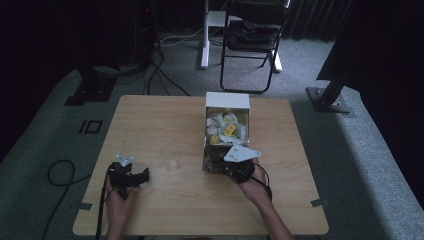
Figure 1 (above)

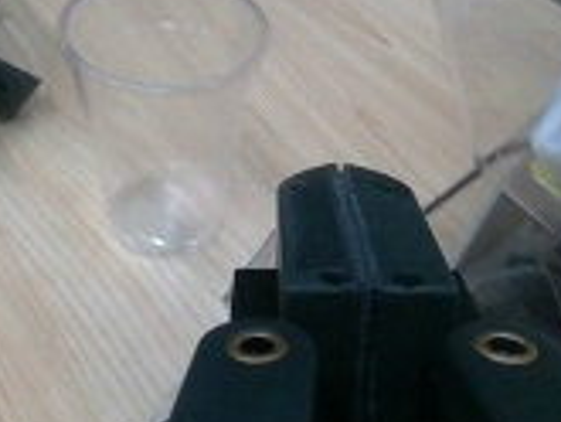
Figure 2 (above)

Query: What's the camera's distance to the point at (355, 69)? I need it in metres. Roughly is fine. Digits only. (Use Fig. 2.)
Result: 0.39
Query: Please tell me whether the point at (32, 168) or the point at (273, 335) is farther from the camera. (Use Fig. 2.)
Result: point at (32, 168)
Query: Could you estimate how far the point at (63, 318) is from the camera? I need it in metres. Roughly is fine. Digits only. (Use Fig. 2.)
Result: 0.27
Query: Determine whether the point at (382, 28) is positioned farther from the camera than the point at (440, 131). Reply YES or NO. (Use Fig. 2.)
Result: YES
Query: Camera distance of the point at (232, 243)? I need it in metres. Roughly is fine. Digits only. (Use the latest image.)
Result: 0.31
